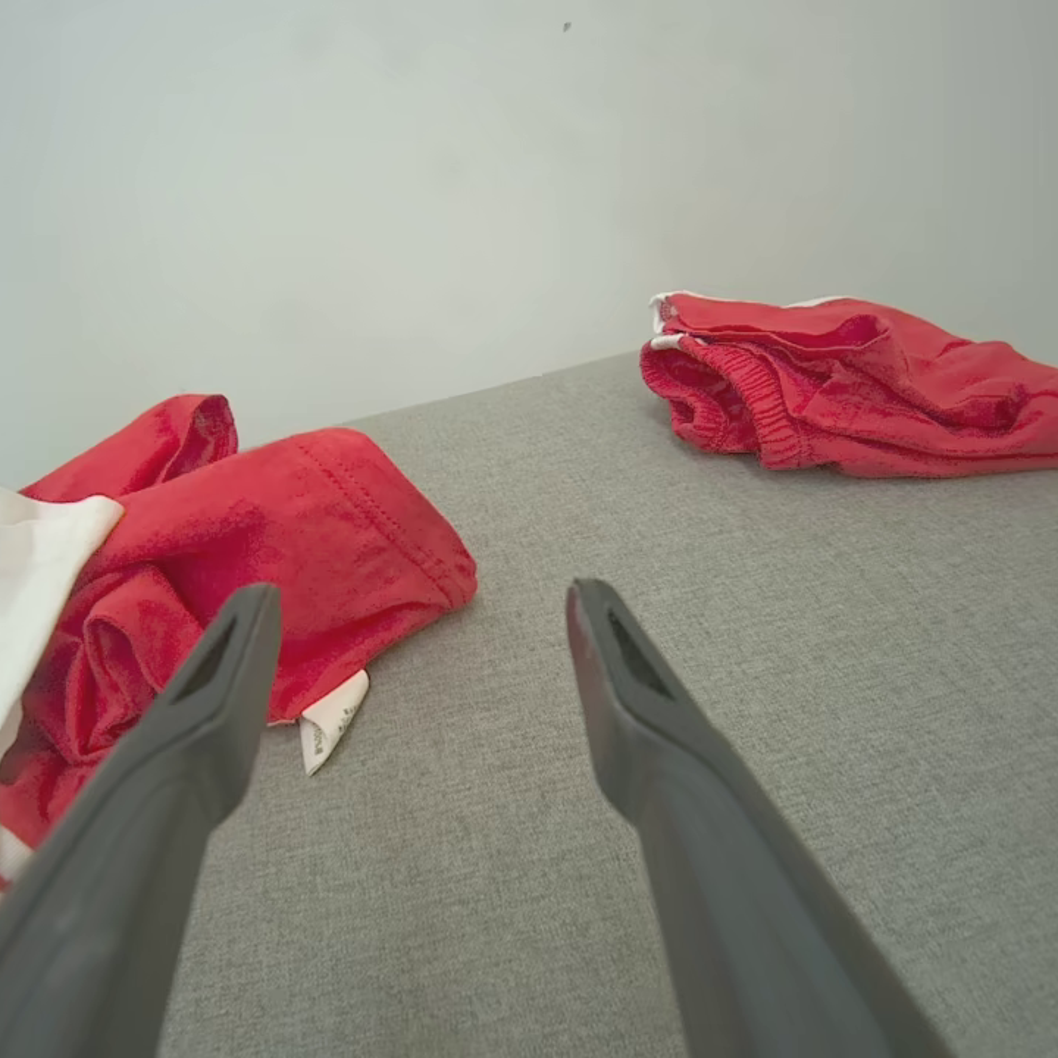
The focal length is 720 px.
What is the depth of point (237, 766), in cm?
8.7
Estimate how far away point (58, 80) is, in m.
0.514
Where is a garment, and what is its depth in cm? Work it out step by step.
Location: (830, 384)
Edges: (880, 476), (895, 309)
Span in pixels = √((895 − 880)² + (476 − 309)²) = 168 px
Actual span ≈ 6.4 cm
Depth = focal length × actual span ÷ span in pixels = 720 × 6.4 ÷ 168 = 27.4 cm
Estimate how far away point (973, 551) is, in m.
0.252
